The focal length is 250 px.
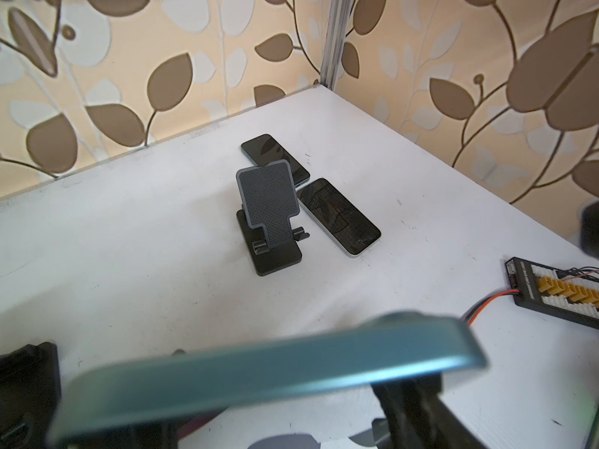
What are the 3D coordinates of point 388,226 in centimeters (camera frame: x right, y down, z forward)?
(14.4, 0.3, 42.0)

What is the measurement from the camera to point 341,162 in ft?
1.653

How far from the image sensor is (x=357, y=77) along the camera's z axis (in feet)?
2.239

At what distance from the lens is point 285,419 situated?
10.13 inches

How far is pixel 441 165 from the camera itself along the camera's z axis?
526mm

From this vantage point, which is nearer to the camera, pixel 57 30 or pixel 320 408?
pixel 320 408

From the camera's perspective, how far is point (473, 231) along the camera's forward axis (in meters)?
0.432

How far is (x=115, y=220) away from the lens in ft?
1.227

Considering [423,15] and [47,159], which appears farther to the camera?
[423,15]

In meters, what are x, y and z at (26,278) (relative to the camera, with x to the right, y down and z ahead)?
(-0.357, 0.066, 0.309)

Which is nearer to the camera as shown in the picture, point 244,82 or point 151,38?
point 151,38

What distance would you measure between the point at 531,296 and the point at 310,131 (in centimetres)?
45.4

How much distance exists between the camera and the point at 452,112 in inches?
21.60

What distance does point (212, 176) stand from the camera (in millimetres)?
448

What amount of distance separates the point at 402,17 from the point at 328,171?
364 mm

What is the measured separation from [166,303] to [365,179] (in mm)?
380

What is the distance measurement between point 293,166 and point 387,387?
425mm

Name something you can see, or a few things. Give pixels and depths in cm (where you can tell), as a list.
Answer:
- teal-edged phone (267,373)
- connector board (574,302): 35.7 cm
- empty rectangular stand (269,218): 30.7 cm
